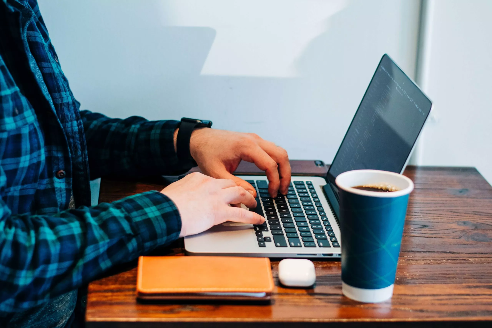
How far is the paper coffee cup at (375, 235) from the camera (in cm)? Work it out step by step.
Endpoints: (374, 169), (374, 302)
Physical span: about 15.1 cm
Apparent span = 302 - 169 = 133 px
Focal length: about 1070 px
Depth = focal length * physical span / apparent span = 1070 * 15.1 / 133 = 121.5 cm
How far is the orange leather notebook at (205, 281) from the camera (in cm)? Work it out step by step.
Endpoints: (136, 276), (273, 278)
Physical span: about 15.7 cm
Apparent span = sqrt((273 - 136)^2 + (278 - 276)^2) = 137 px
Depth = focal length * physical span / apparent span = 1070 * 15.7 / 137 = 122.6 cm
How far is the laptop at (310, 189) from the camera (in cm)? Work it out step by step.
Endpoints: (386, 54), (234, 254)
Physical span: about 33.2 cm
Apparent span = sqrt((386 - 234)^2 + (254 - 54)^2) = 251 px
Depth = focal length * physical span / apparent span = 1070 * 33.2 / 251 = 141.5 cm
